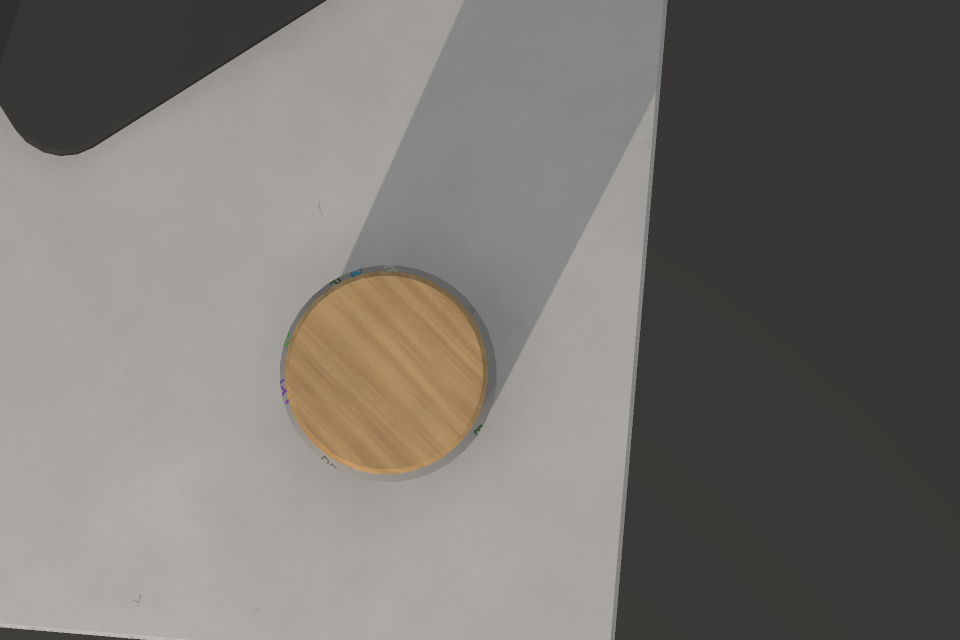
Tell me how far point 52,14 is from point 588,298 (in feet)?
0.919

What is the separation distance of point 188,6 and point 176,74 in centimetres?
3.2

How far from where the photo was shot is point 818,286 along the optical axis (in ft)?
5.991

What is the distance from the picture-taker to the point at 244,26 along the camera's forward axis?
44.03 inches

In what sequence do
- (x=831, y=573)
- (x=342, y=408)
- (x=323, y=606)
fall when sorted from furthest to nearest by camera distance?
1. (x=831, y=573)
2. (x=323, y=606)
3. (x=342, y=408)

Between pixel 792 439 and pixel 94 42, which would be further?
pixel 792 439

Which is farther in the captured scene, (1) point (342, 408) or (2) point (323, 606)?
(2) point (323, 606)

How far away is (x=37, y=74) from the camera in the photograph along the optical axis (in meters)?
1.118

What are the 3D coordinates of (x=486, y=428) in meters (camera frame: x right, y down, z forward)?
(0.003, 0.050, 1.120)

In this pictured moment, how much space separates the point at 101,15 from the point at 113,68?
25mm

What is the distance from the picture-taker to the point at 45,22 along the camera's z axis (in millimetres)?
1119

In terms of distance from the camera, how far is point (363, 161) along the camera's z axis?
3.693 ft

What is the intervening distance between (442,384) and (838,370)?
0.901 m

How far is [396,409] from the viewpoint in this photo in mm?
968

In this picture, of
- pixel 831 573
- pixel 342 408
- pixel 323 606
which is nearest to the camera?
pixel 342 408

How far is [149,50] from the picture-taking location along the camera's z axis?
111.8cm

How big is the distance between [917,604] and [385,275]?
3.116 ft

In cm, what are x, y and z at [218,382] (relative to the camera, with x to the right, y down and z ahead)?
(-12.1, 2.9, 112.2)

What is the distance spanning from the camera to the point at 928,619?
1815 mm

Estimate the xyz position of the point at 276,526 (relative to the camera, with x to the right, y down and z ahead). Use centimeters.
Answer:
(-9.4, 9.5, 111.9)

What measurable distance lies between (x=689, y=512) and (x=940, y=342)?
0.228 meters

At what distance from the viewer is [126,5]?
1.119m

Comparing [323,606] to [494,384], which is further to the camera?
[323,606]
